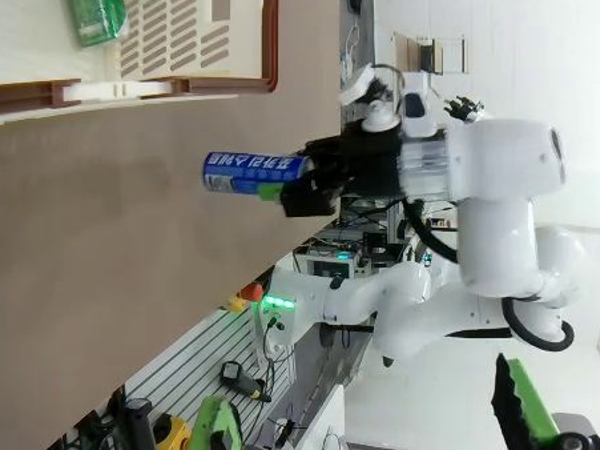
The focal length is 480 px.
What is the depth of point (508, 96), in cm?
402.7
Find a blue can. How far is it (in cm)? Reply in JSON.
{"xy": [250, 171], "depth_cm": 56.0}
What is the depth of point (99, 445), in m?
0.63
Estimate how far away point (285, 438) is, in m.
1.34
